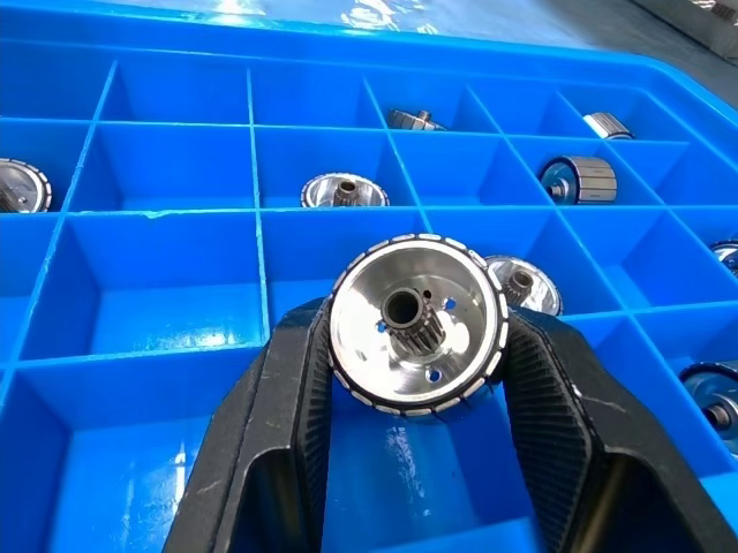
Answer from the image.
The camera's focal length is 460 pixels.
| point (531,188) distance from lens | 6.7 inches |
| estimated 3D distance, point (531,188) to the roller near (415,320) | 4.4 inches |
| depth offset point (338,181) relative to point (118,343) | 1.0 inches |
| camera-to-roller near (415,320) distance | 3.2 inches |
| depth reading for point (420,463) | 4.8 inches |
